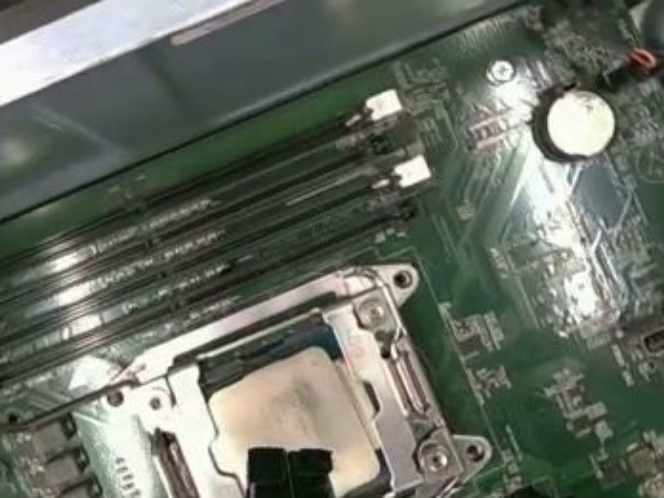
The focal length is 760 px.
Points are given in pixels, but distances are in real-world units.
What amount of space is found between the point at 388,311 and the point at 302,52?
8.7 centimetres

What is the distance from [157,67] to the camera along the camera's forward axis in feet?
0.431

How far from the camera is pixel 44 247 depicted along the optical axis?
223 mm

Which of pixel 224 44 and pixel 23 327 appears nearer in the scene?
pixel 224 44

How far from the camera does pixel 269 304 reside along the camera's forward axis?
229mm

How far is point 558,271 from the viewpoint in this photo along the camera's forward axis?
238mm

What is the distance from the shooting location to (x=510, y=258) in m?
0.237

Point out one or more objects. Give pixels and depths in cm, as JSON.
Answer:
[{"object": "cpu", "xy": [285, 411], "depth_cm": 22.4}]

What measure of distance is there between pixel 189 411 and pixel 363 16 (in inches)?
4.91

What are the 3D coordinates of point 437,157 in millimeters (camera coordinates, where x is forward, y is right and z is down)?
(234, 32, -28)

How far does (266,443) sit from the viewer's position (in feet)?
0.737

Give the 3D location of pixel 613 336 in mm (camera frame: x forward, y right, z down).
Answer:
(241, 84, 26)

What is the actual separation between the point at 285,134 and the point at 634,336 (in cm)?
12.1

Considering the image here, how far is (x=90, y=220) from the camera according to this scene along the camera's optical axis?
0.224 meters

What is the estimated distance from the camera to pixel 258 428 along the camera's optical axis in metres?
0.224

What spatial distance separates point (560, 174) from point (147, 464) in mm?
152

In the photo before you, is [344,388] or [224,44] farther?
[344,388]

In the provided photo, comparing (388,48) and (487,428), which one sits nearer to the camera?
(388,48)
